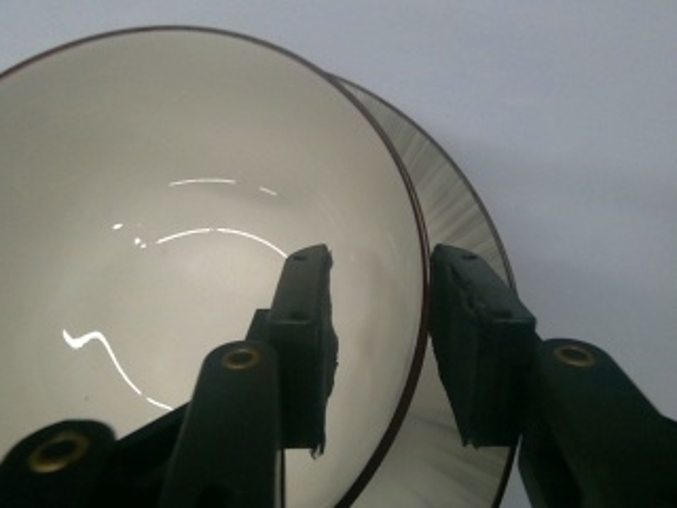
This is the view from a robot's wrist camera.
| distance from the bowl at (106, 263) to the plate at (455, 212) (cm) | 12 |
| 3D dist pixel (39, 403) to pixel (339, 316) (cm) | 10 |
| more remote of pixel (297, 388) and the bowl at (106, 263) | bowl at (106, 263) |
